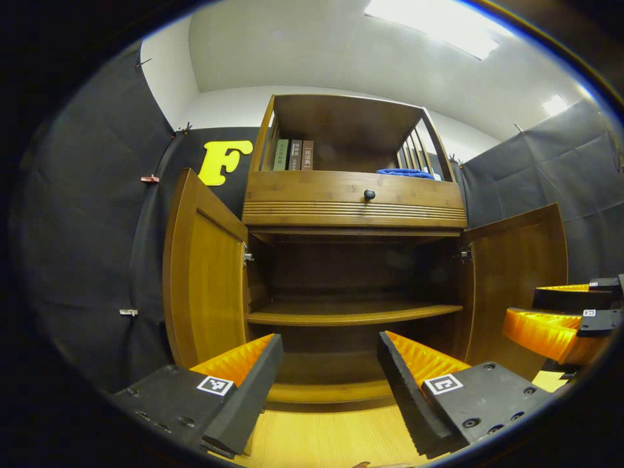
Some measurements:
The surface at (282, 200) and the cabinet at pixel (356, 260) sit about forty-three centimetres from each other.
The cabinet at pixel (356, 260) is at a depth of seventy-six centimetres.
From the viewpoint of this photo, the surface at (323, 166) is eighty-nine centimetres away.
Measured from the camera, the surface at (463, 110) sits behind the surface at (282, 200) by one hundred fifteen centimetres.
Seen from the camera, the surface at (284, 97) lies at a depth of sixty-three centimetres.
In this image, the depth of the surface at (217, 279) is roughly twenty-eight centimetres.
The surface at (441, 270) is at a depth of fifty-five centimetres.
